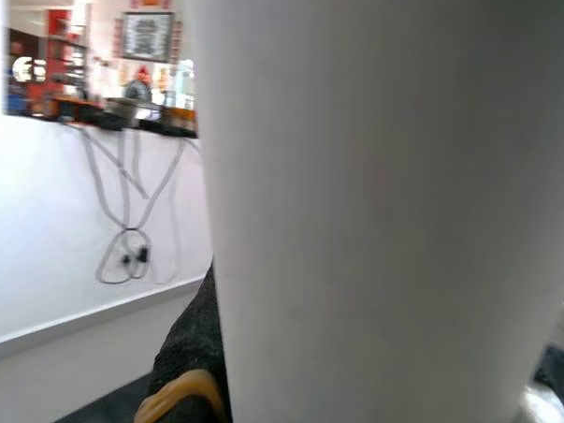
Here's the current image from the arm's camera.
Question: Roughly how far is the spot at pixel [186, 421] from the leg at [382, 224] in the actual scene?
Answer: 1.7 inches.

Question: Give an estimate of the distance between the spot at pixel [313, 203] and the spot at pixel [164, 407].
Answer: 1.7 inches.

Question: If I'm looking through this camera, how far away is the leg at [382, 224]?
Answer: 1.9 inches.

